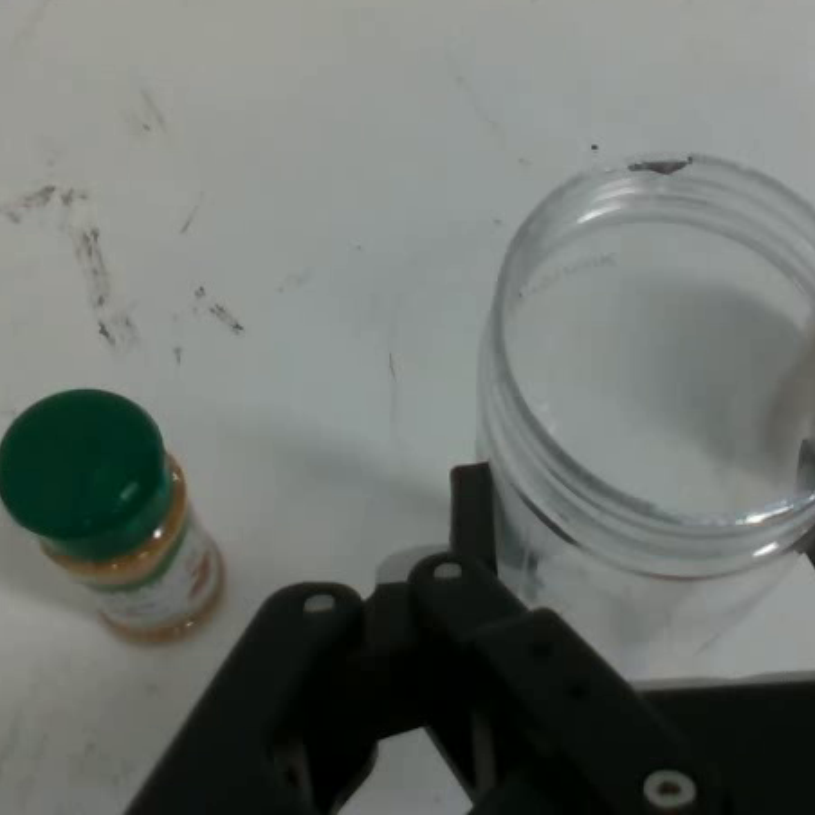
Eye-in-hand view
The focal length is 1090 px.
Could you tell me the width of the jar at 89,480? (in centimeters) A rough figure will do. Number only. 4
